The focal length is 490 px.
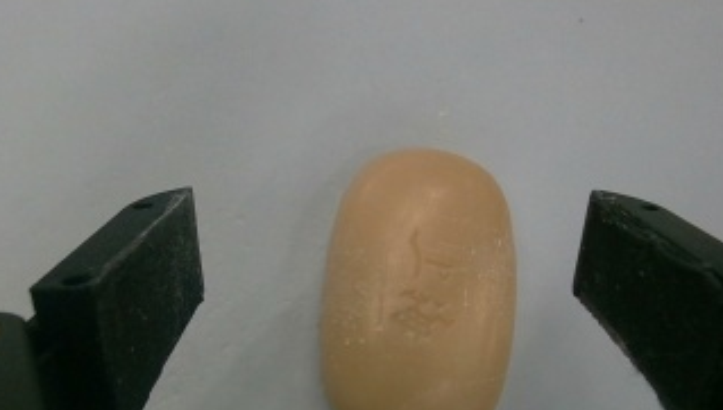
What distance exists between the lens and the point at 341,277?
5.69 inches

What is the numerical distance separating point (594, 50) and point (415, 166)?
0.318 ft

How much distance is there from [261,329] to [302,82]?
9.1 centimetres

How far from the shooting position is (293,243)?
0.555 feet

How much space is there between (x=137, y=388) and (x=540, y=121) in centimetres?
16.2

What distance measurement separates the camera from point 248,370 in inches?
6.19

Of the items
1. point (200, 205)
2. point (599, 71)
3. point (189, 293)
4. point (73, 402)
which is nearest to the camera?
point (73, 402)

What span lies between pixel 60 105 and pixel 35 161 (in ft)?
0.075

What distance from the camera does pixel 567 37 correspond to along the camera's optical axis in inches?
7.73

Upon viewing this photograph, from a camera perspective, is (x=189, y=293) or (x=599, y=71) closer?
(x=189, y=293)

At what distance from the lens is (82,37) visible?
0.188m

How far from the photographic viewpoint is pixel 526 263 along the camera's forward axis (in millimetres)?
171

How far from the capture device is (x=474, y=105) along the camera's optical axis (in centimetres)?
18.7

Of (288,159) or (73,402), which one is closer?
(73,402)

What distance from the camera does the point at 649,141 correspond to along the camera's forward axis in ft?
0.608

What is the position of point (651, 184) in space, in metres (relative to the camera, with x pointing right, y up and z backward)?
(0.106, 0.007, -0.181)

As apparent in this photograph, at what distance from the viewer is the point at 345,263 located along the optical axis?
0.145 m

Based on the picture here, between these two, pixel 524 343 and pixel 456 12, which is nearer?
pixel 524 343

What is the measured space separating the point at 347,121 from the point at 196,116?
0.055 meters

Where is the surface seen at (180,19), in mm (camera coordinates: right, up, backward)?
(-70, 71, -192)

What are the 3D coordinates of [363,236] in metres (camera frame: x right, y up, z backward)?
(0.001, -0.010, -0.146)

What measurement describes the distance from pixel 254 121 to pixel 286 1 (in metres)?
0.052

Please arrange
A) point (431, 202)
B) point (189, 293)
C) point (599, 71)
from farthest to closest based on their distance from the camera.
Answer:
point (599, 71) → point (431, 202) → point (189, 293)
